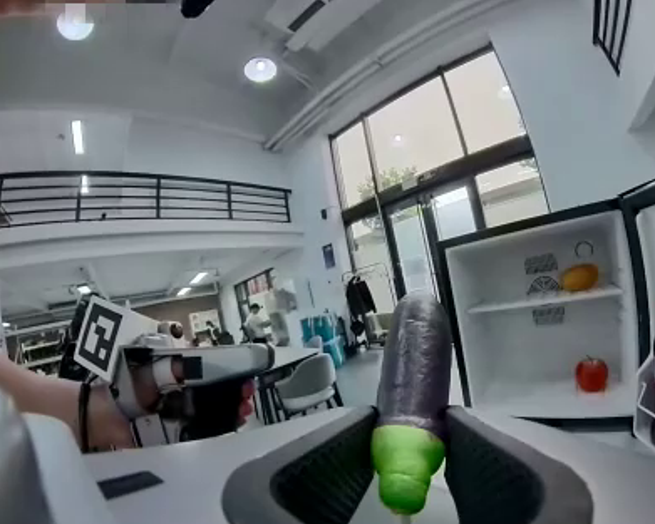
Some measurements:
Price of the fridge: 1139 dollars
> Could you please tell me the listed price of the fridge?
1139 dollars
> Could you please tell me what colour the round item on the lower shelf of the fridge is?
The round item on the lower shelf is red.
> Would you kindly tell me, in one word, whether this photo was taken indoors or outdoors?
Indoors
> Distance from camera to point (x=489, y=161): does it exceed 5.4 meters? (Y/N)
N.
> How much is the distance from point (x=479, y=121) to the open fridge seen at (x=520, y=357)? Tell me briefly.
Approximately 3.70 meters.
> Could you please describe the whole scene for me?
A gripper holds a dark purple eggplant with a green end above a pale surface, with a small open fridge on the right holding a yellow-orange item and a red one. Behind it is a bright, high-ceilinged room with tall windows, a railed upper level, chairs and a person in the background. On the left, an arm is next to a device bearing a black and white square marker.
